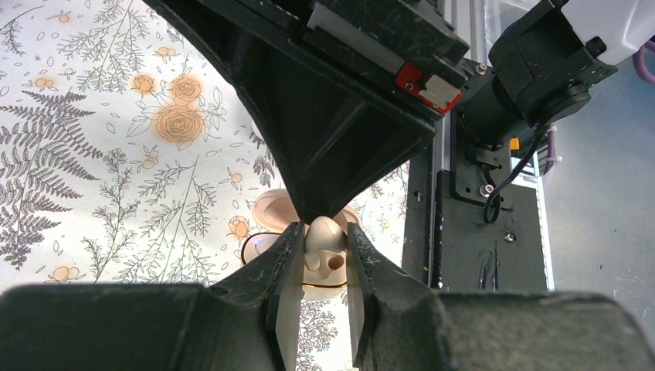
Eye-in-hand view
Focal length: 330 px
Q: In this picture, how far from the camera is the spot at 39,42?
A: 31.3 cm
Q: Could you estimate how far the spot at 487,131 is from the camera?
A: 35.5 cm
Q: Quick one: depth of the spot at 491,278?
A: 32.6 cm
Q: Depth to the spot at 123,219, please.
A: 27.1 cm
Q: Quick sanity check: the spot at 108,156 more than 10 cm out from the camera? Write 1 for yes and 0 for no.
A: 1
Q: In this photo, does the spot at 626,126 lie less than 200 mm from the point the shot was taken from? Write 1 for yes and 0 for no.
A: 0
